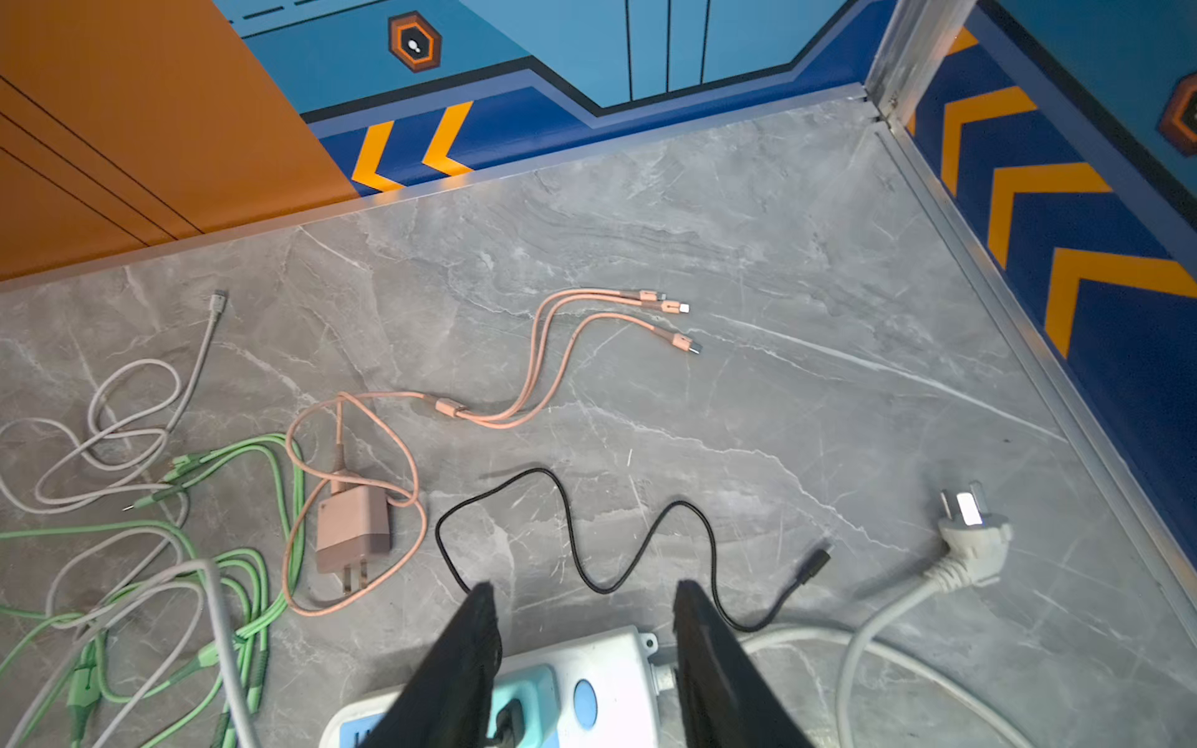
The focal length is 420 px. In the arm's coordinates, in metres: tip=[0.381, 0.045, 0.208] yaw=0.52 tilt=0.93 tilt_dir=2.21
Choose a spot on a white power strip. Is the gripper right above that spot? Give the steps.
White power strip: at (605, 661)
Where the gripper would land: (634, 595)
Gap right in the image ≈ -0.016 m
Gap up in the image ≈ -0.030 m
Image right, in the arm's axes = (cos(yaw), sin(yaw)) = (cos(0.52), sin(0.52)) = (0.868, 0.497)
Image up, in the arm's axes = (-sin(yaw), cos(yaw)) = (-0.497, 0.868)
Move = gap right × image right + gap up × image up = -0.016 × (0.868, 0.497) + (-0.030) × (-0.497, 0.868) = (0.001, -0.034) m
New position = tip + move = (0.381, 0.045) + (0.001, -0.034) = (0.382, 0.011) m
Length of the move = √(0.001² + (-0.034)²) = 0.034 m
Lined up (within 0.02 m)? 0.034 ≥ 0.02, so no
